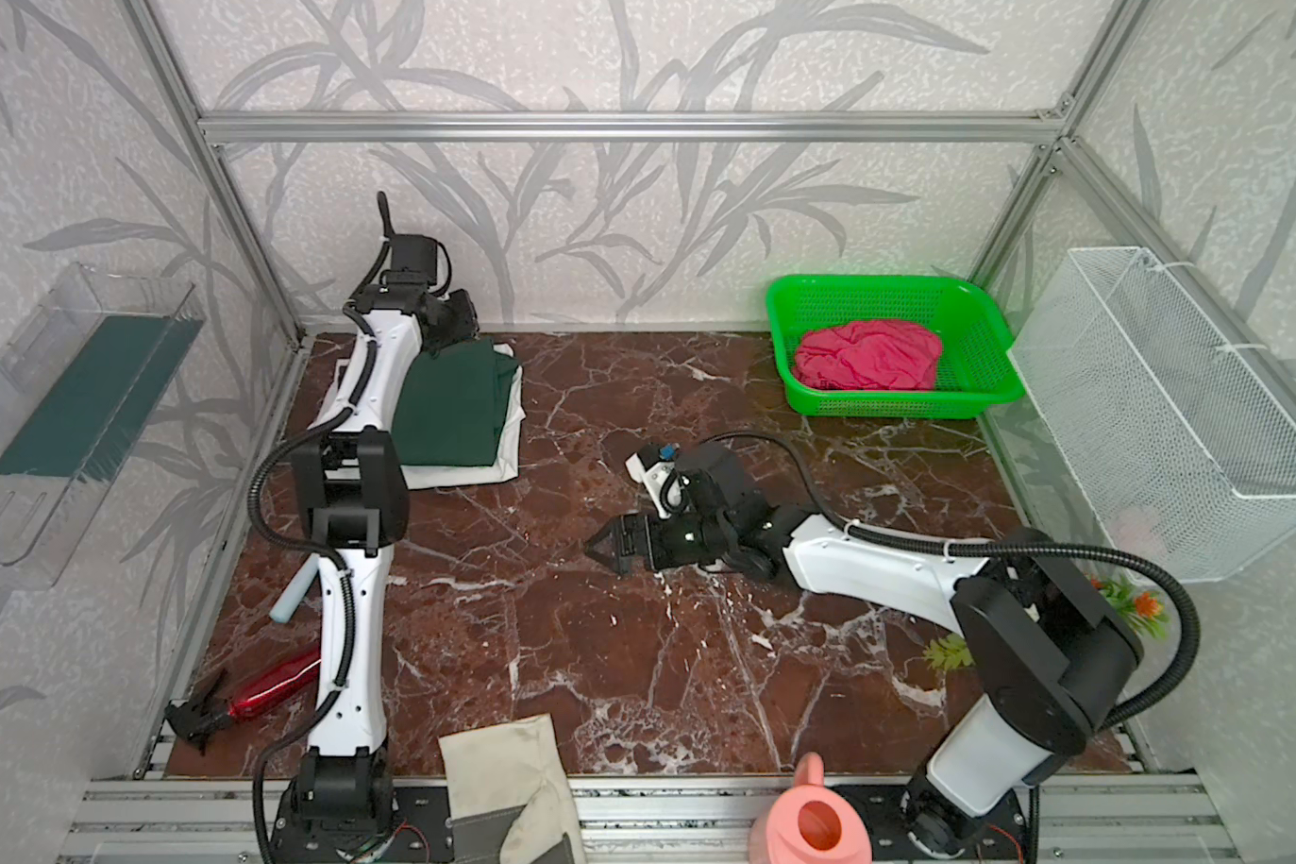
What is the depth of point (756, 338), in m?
1.24
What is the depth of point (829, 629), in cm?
89.6
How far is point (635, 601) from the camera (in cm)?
92.1
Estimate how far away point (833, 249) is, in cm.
117.4
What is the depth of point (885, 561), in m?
0.57
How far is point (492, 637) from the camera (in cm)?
88.7
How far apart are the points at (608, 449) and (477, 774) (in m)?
0.48
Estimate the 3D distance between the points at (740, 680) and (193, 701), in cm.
65.8
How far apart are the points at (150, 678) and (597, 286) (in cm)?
86.2
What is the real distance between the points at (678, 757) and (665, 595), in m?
0.20
